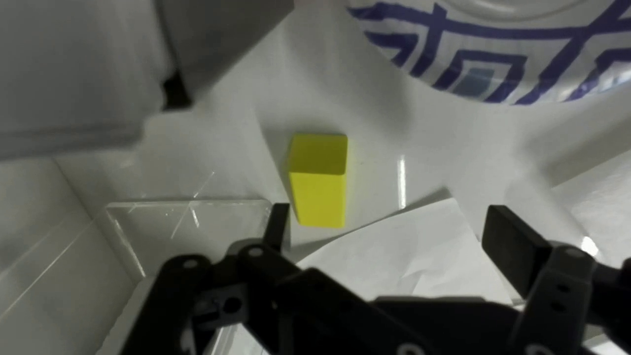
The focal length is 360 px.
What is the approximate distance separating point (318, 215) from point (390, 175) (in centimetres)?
4.9

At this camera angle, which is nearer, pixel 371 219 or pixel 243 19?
pixel 243 19

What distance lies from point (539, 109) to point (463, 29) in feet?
0.211

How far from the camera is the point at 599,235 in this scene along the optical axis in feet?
0.581

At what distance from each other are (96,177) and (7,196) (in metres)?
0.045

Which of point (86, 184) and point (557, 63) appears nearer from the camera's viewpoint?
point (557, 63)

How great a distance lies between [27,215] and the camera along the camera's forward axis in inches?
8.10

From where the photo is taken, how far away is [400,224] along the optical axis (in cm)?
22.2

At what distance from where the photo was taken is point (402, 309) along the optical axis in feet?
0.300

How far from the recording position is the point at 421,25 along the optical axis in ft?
0.437

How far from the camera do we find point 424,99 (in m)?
0.177

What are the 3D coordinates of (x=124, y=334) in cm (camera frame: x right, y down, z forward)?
(-12.4, 9.9, 23.2)

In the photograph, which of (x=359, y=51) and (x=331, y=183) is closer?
(x=359, y=51)

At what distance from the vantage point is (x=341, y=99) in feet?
0.597

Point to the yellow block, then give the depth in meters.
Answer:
(321, 183), 0.190 meters

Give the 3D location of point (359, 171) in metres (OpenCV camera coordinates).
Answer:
(0.024, -0.005, 0.205)

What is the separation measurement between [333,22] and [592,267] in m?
0.133

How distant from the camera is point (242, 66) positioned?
178mm
